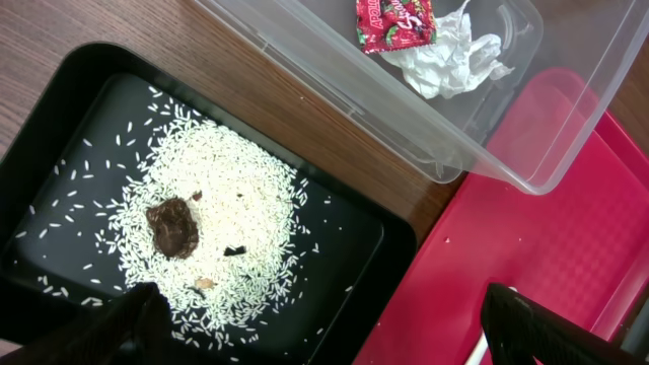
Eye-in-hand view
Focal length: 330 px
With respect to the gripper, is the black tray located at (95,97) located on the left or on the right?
Left.
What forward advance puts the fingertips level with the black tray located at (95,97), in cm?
15.0 centimeters.
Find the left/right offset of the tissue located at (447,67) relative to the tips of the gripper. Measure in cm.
Right by 9.2 centimeters.
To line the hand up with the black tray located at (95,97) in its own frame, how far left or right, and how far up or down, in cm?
Left by 15.3 centimeters, up by 2.8 centimeters.
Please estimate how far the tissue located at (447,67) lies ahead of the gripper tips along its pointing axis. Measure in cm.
18.7 centimeters.
